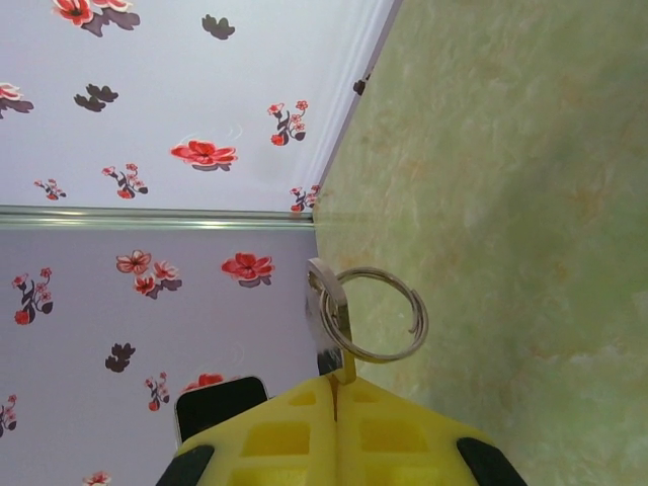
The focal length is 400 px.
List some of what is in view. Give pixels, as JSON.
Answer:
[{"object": "key", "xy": [324, 294]}]

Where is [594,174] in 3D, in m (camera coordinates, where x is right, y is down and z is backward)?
(0.168, -0.043, -0.245)

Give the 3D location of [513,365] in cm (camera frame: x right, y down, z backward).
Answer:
(14.8, 9.6, -31.0)

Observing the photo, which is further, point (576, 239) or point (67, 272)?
point (67, 272)

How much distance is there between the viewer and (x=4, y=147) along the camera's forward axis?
66.7 centimetres

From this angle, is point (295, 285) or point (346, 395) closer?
point (346, 395)

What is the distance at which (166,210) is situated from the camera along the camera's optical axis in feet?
2.91

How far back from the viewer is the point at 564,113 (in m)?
0.27

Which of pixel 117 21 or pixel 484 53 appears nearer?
pixel 484 53

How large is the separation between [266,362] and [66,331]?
0.39 meters

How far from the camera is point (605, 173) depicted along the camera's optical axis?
238 millimetres

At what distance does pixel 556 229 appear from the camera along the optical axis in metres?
0.27

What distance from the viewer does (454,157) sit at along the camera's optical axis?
1.263 feet

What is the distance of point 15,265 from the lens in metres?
0.77

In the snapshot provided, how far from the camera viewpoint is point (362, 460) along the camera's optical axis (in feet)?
0.20

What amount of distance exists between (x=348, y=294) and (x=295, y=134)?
308 mm

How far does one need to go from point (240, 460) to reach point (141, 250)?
886 millimetres

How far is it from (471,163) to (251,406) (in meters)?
0.29
